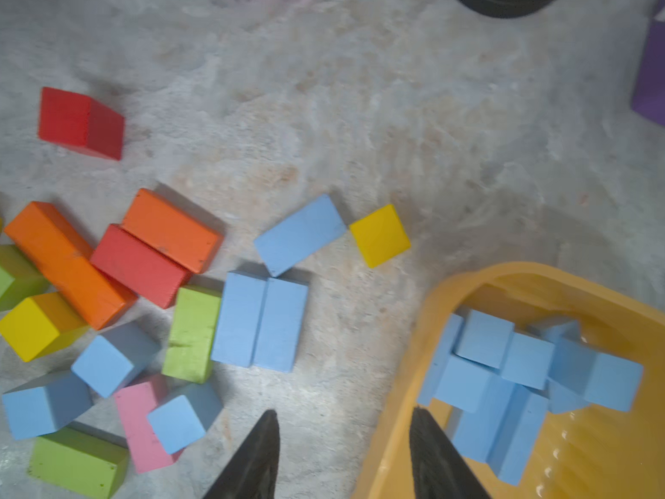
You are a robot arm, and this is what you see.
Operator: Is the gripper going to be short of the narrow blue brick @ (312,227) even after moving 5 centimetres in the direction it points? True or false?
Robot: True
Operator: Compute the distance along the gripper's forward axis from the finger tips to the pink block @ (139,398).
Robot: 7.7 centimetres
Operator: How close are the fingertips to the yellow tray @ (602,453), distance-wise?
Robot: 21.7 centimetres
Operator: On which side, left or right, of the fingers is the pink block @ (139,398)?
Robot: Left
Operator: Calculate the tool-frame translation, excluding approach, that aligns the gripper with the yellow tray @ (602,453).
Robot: Right 17.6 centimetres, then down 11.3 centimetres
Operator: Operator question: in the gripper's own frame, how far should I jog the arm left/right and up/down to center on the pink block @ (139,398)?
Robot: Left 14.9 centimetres, then down 8.9 centimetres
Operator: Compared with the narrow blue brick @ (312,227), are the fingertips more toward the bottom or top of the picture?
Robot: Bottom
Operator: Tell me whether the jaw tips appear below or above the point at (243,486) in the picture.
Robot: Above
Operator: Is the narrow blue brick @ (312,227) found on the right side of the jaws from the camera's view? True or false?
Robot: False
